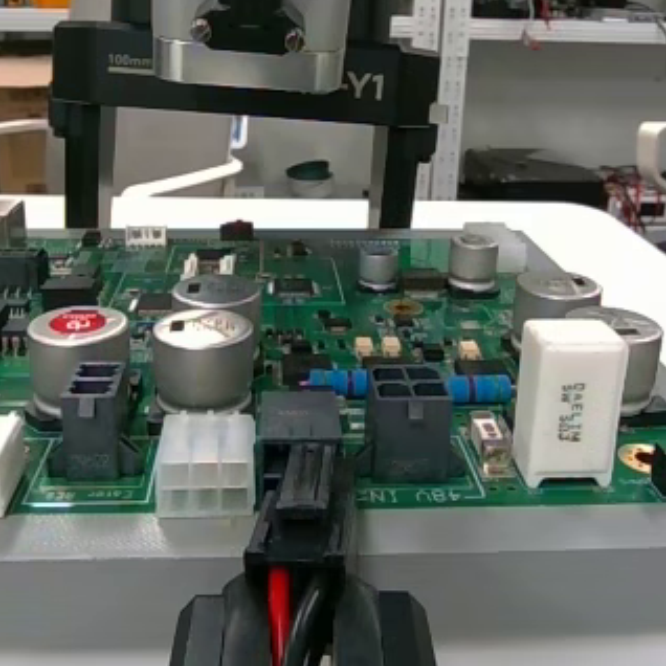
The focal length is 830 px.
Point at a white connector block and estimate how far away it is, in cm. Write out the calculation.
Location: (193, 463)
Edges: (153, 464), (254, 464)
Span in the image = 254 − 153 = 101 px
Real span ≈ 1.5 cm
Depth = focal length × real span ÷ span in the image = 830 × 1.5 ÷ 101 = 12.3 cm
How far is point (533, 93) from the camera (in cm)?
271.6
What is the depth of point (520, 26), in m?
2.335
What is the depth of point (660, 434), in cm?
14.6
